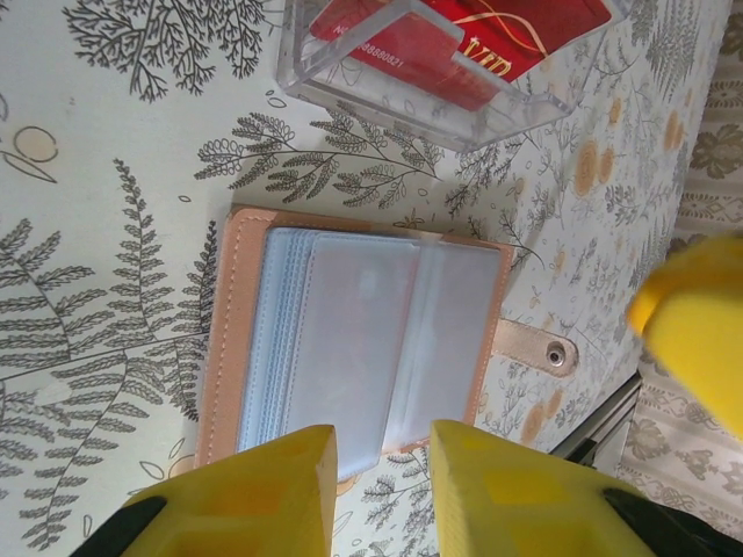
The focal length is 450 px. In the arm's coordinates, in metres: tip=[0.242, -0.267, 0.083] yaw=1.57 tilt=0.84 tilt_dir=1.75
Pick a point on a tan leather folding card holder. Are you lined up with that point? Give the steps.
Tan leather folding card holder: at (361, 337)
Spot straight below the gripper: (227, 353)
Offset right in the picture ≈ 0.046 m
Offset up in the picture ≈ -0.009 m, after correcting for the viewing angle (in raw pixels, the point is above the landing spot)
Picture right, in the arm's axes = (cos(yaw), sin(yaw)) = (cos(1.57), sin(1.57)) = (0.001, 1.000)
Picture up, in the arm's axes = (-sin(yaw), cos(yaw)) = (-1.000, 0.001)
Move = offset right × picture right + offset up × picture up = 0.046 × (0.001, 1.000) + (-0.009) × (-1.000, 0.001) = (0.009, 0.046) m
New position = tip + move = (0.242, -0.267) + (0.009, 0.046) = (0.251, -0.221) m
Distance to move = √(0.009² + 0.046²) = 0.047 m
Lined up (within 0.02 m)? 0.047 ≥ 0.02, so no
